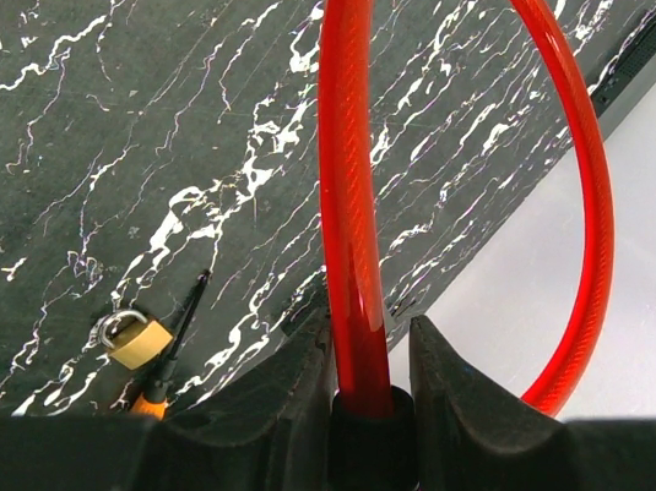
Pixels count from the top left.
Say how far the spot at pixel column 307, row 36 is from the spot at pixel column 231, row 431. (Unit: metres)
The Euclidean distance from the spot at pixel column 307, row 36 to the spot at pixel column 231, row 431 measures 0.287 metres.

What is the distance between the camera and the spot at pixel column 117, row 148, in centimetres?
The camera is separated from the spot at pixel column 117, row 148 by 28.6 centimetres.

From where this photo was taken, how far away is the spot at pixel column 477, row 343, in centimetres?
The distance from the camera to the spot at pixel column 477, row 343 is 78.4 centimetres.

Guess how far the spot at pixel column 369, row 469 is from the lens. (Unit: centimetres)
The estimated depth of the spot at pixel column 369, row 469 from the camera is 11.4 centimetres.

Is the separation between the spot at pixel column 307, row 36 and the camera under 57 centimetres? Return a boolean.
True

